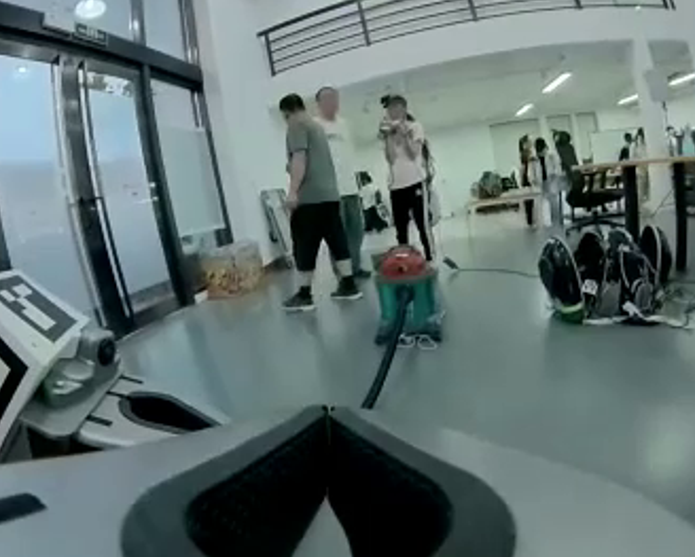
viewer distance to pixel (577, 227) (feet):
10.3
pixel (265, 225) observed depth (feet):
13.8
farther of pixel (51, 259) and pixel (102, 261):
pixel (102, 261)
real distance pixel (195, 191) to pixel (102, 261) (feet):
4.9
